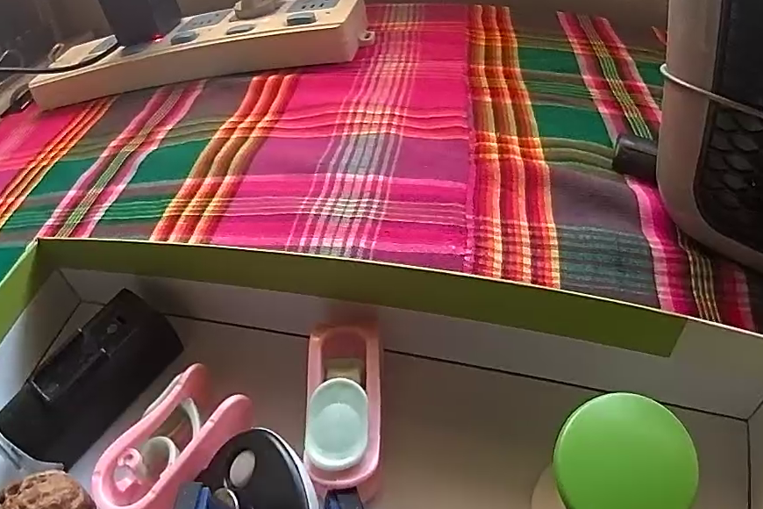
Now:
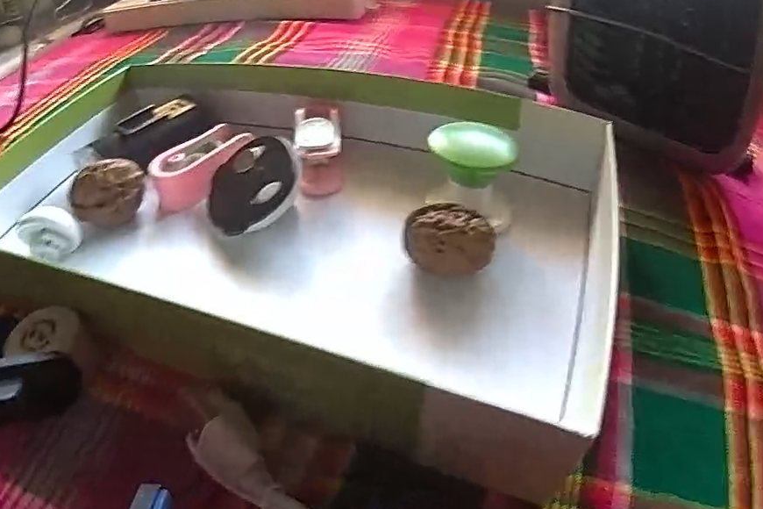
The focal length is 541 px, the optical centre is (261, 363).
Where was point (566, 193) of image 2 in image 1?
[713, 426]
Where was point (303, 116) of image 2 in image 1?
[318, 364]
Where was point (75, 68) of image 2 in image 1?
[2, 178]
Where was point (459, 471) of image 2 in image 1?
out of view
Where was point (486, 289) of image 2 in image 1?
out of view
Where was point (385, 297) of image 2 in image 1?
out of view
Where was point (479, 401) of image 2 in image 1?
out of view
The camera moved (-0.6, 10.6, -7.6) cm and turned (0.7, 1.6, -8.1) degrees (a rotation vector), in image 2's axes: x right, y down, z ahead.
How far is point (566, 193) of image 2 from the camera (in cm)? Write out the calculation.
Match in image 1: (713, 426)
Lens distortion: too large to triangulate
Depth by eye ≈ 18.8 cm
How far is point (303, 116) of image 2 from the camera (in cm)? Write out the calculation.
Match in image 1: (318, 364)
Lens distortion: too large to triangulate
Depth by eye ≈ 21.0 cm
